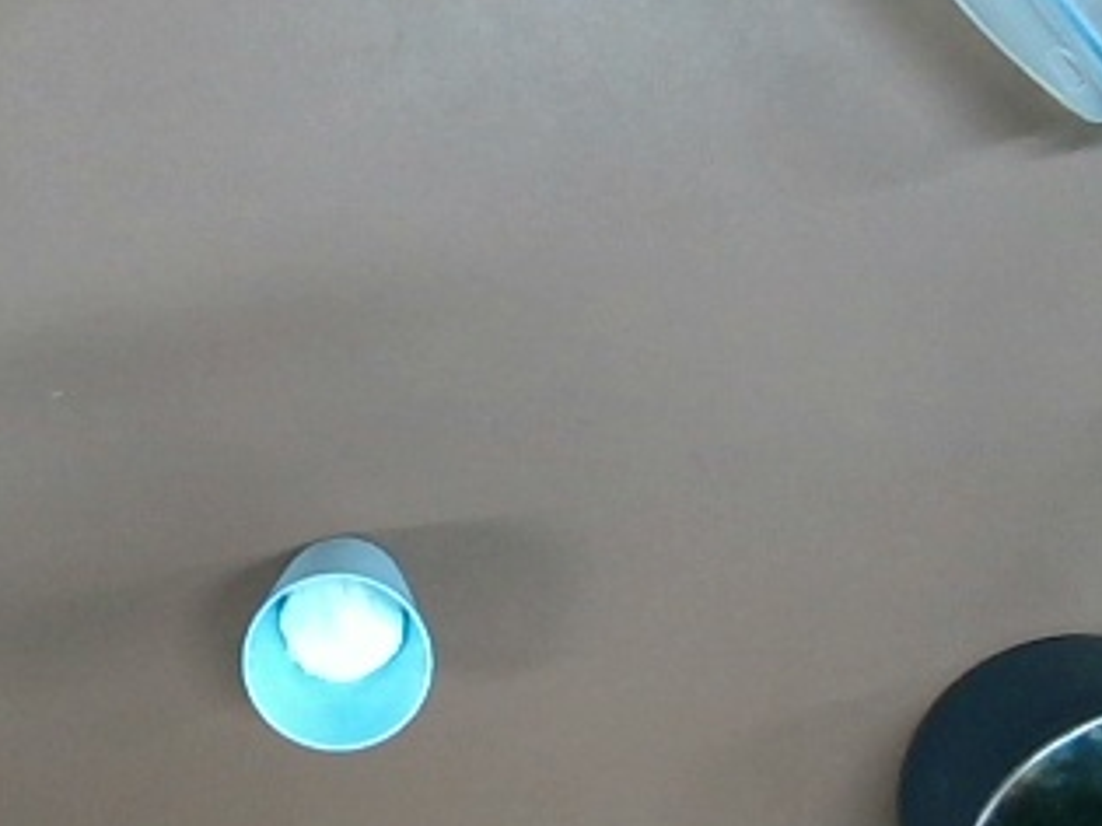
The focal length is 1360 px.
### Width across the blue cup near <337, 652>, please.
0.080 metres

